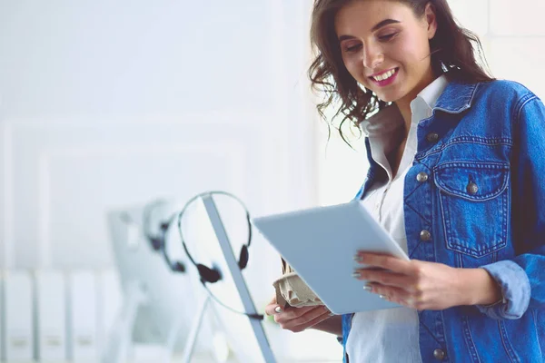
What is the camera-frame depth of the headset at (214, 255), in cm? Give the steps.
Edges: (219, 191), (235, 313)
Physical span across the view ≈ 26.6 cm
Span in pixels = √((235 − 219)² + (313 − 191)²) = 123 px
Focal length ≈ 1200 px
Depth = focal length × physical span ÷ span in pixels = 1200 × 26.6 ÷ 123 = 259.5 cm
